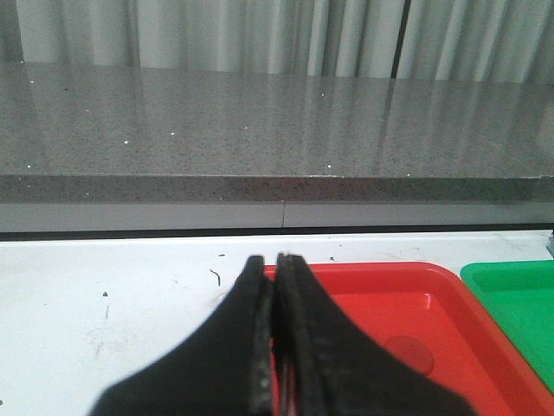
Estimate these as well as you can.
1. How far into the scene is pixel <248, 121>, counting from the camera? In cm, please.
78.4 cm from the camera.
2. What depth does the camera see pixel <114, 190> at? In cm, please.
Around 55.6 cm.
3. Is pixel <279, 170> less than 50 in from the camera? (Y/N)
Y
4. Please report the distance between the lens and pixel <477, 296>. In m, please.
Maybe 0.474 m.
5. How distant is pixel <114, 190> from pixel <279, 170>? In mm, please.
roughly 220 mm
